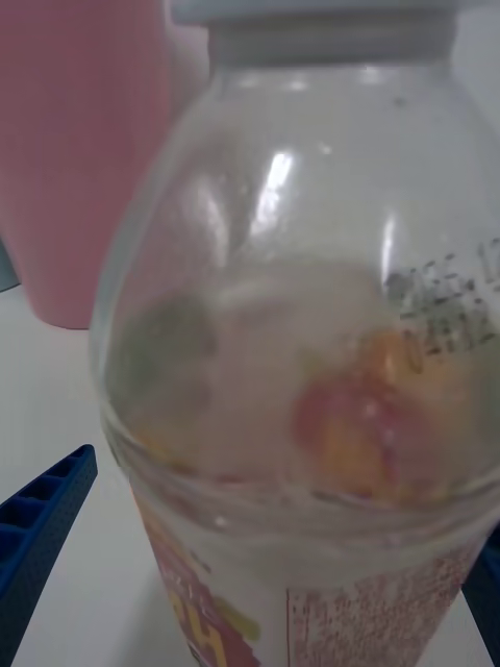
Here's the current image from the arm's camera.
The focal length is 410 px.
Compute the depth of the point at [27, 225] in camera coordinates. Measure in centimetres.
28.2 centimetres

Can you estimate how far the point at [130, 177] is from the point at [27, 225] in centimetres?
7.9 centimetres

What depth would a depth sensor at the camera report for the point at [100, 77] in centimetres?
24.0 centimetres

